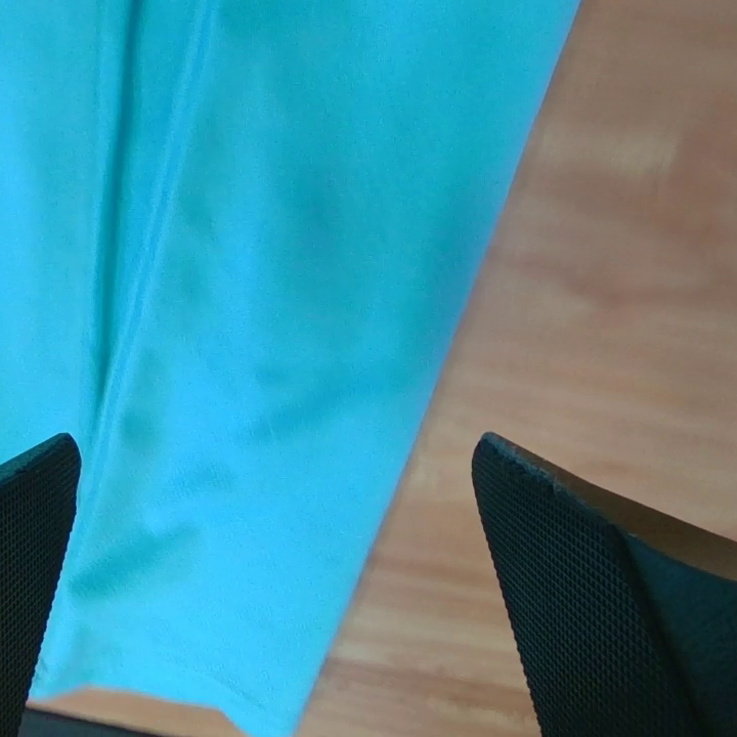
The lateral move that lines the hand up with the cloth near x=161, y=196 is 39 mm left.
Depth-wise, along the approach, the cloth lies in front of the fingers by 97 mm.
